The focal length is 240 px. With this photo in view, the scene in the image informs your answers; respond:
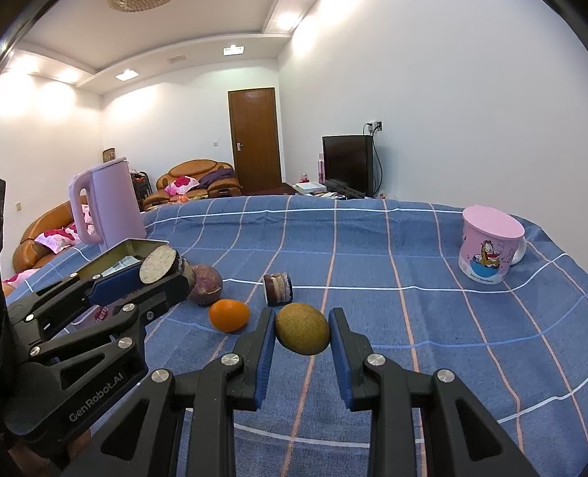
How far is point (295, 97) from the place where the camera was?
10.000ft

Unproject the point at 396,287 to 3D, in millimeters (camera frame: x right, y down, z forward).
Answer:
(124, 57, 260)

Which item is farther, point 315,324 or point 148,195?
point 148,195

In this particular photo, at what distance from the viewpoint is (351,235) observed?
14.81 inches

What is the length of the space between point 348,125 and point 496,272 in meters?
1.97

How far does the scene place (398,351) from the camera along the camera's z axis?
172 mm

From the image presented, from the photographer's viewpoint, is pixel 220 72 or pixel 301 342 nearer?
pixel 301 342

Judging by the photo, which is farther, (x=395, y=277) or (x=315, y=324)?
(x=395, y=277)

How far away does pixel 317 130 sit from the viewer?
8.374 ft

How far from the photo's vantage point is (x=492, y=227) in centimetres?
22.2

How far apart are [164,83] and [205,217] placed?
4503 mm

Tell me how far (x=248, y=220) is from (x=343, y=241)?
7.03 inches

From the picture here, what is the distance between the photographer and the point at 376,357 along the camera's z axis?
7.3 centimetres

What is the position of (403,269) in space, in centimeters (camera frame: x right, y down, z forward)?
(15.0, 4.0, 29.6)

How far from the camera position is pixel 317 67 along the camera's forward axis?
2155mm

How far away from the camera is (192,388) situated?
0.06 metres

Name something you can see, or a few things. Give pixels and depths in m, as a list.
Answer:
- yellow-brown round fruit (303, 329): 0.102 m
- blue checked cloth (412, 296): 0.237 m
- pink cartoon cup (489, 245): 0.220 m

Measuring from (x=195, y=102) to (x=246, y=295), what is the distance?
4.45 meters
